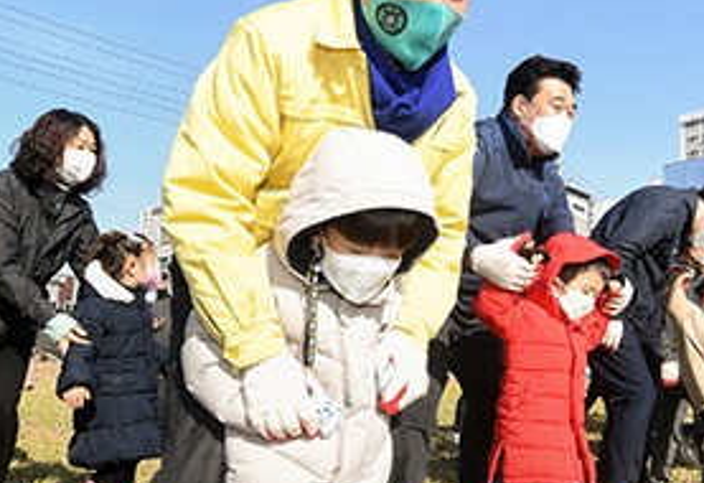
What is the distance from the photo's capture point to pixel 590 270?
3132 millimetres

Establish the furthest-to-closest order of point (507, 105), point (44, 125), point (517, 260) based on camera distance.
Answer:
point (44, 125) > point (507, 105) > point (517, 260)

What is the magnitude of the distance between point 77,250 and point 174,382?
9.13 feet

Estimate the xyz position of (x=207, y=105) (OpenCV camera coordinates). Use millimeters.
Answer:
(-304, -292, 1809)

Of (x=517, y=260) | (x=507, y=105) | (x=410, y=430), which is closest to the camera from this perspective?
(x=410, y=430)

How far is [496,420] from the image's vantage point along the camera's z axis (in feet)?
10.2

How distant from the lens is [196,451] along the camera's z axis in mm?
1799

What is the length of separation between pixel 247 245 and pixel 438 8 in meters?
0.69

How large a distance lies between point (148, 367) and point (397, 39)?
3153 millimetres

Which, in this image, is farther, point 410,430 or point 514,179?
point 514,179

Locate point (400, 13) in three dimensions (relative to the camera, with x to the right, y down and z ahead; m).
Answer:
(0.12, -0.51, 1.81)

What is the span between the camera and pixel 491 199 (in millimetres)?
3292

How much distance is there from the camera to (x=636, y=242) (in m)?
4.13

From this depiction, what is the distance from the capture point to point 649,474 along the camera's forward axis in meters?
5.58

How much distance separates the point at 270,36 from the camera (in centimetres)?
182

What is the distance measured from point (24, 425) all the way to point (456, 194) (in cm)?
858

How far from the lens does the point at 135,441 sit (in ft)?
13.7

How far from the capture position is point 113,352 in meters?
4.49

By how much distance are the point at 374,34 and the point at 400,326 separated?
0.71 meters

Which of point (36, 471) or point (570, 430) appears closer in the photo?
point (570, 430)

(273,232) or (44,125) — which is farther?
(44,125)

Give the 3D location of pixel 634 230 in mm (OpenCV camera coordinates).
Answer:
(1615, -74, 4155)

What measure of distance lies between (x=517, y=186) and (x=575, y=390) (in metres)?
0.94
